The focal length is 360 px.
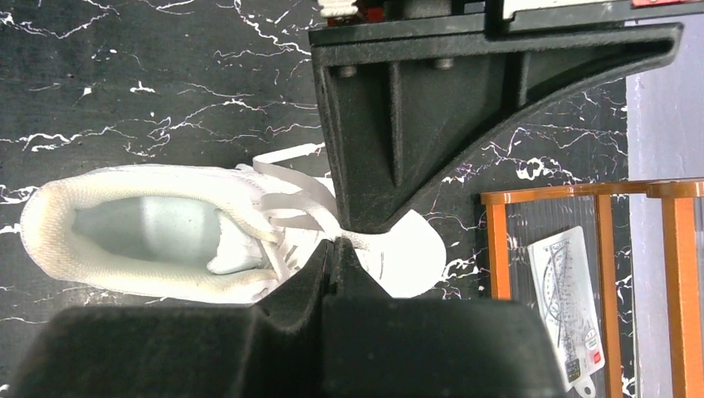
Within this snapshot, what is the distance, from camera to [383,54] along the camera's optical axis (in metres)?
0.100

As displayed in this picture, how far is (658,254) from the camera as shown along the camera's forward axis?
0.492m

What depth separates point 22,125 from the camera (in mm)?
240

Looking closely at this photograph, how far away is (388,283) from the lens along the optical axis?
0.266 m

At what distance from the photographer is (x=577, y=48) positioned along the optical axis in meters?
0.101

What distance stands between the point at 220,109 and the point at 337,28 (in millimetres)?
216

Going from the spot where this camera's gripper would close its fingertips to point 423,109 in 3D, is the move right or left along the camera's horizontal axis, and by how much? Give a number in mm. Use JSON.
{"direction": "right", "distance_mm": 31}

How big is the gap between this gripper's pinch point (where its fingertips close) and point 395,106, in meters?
0.064

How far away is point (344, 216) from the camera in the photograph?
143mm

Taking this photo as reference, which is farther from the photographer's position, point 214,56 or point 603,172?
point 603,172

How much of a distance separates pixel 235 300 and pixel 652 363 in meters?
0.578

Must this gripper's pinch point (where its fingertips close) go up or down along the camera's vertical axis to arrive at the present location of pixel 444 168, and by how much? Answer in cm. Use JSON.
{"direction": "up", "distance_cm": 2.9}

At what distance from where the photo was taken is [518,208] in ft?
1.306

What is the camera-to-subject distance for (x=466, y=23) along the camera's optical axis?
94 millimetres

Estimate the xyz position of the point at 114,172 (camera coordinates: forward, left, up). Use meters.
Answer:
(0.181, 0.121, 0.015)

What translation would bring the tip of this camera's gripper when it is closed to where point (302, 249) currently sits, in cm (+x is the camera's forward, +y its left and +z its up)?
(4.4, 1.9, -0.7)

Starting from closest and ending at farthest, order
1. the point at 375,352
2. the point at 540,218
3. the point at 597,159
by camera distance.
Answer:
the point at 375,352
the point at 540,218
the point at 597,159

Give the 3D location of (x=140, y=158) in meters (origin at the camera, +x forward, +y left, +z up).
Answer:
(0.266, 0.158, 0.033)

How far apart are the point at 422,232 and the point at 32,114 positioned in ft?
0.953

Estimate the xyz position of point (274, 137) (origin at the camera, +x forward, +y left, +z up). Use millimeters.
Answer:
(303, 66, 55)

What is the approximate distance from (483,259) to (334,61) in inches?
13.17

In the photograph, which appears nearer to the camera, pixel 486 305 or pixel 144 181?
pixel 486 305

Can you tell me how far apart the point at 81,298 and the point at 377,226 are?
0.773 feet

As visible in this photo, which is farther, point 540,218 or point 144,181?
point 540,218

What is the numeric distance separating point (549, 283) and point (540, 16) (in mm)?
373

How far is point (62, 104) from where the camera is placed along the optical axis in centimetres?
24.8

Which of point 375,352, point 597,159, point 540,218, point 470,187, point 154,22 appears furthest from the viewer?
point 597,159
